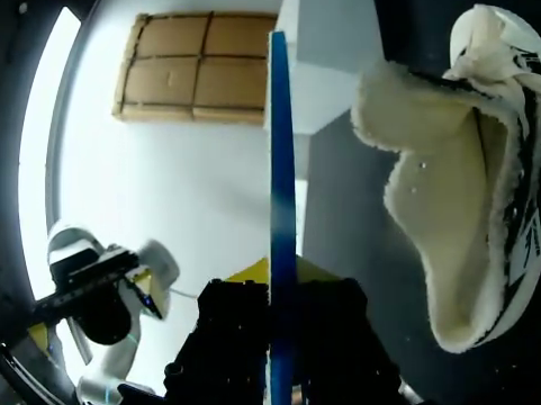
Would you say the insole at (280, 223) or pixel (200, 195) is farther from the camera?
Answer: pixel (200, 195)
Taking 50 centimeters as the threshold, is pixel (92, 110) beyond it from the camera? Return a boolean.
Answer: true
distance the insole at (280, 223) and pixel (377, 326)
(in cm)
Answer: 31.1 centimeters
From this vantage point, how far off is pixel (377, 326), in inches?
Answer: 11.3 inches
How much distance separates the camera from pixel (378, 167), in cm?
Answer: 32.1 centimeters
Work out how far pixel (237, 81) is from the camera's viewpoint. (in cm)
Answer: 128.8 centimeters
